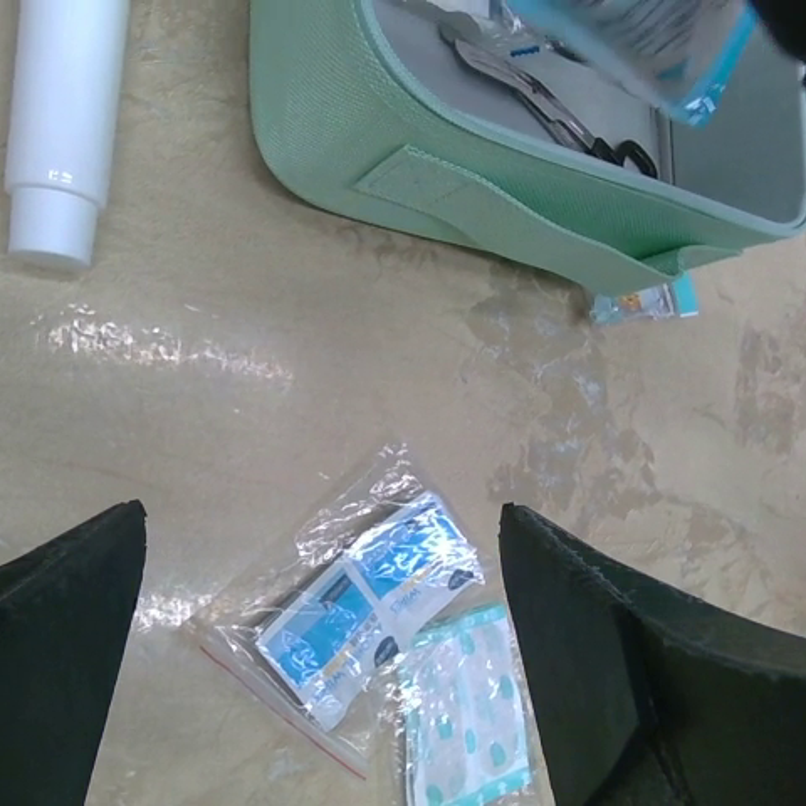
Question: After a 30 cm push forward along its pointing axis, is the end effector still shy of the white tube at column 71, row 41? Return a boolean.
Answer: false

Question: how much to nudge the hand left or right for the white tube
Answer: 8.1 cm left

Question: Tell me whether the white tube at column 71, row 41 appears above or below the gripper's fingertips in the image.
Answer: above

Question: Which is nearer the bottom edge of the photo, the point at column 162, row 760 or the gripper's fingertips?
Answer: the point at column 162, row 760

